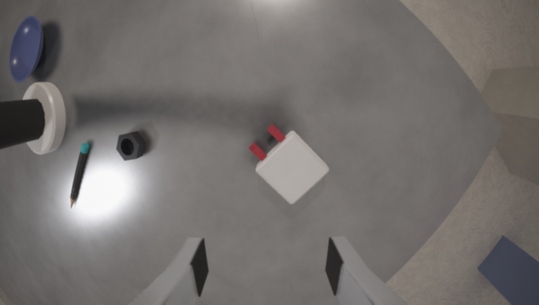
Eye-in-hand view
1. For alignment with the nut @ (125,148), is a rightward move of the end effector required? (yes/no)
No.
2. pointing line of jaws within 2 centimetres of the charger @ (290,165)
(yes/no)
No.
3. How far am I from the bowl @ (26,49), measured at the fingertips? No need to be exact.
40 centimetres.
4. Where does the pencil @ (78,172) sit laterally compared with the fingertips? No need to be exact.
22 centimetres to the left.
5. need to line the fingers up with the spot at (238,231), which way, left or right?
Left.
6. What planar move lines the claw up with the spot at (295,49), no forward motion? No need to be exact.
3 centimetres to the right and 13 centimetres up.
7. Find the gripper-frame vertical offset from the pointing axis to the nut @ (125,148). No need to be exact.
4 centimetres up.
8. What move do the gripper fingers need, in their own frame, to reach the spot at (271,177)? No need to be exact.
0 centimetres to the right, 2 centimetres up and 8 centimetres forward.
